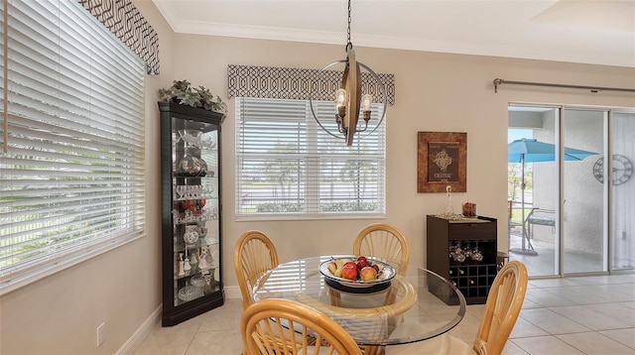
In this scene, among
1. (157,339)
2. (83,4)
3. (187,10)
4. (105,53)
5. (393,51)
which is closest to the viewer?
(83,4)

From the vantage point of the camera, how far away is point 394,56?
132 inches

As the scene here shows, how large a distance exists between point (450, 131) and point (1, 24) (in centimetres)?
370

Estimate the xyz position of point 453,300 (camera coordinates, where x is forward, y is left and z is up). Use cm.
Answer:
(150, -71, -64)

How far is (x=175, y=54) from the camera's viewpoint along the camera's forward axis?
297cm

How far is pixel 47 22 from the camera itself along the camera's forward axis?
4.58 feet

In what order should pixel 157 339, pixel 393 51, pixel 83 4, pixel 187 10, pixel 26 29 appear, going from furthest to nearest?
pixel 393 51 > pixel 187 10 > pixel 157 339 > pixel 83 4 > pixel 26 29

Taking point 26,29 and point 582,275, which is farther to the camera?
point 582,275

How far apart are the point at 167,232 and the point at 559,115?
4.88 metres

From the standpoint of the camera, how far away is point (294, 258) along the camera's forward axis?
3.20 metres

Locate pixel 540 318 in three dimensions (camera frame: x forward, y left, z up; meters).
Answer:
(2.73, -2.12, -1.35)

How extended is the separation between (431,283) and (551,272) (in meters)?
3.21

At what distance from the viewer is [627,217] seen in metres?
3.99

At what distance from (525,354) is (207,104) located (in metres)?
3.37

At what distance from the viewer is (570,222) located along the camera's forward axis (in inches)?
152

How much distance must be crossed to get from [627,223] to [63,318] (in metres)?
6.15

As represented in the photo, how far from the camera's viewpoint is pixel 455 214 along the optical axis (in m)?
3.32

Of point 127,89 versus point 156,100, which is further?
point 156,100

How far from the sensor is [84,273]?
64.3 inches

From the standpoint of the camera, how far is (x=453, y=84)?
3475 mm

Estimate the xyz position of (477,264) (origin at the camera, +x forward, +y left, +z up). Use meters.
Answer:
(3.08, -1.72, -0.93)

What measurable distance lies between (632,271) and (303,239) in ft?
15.1
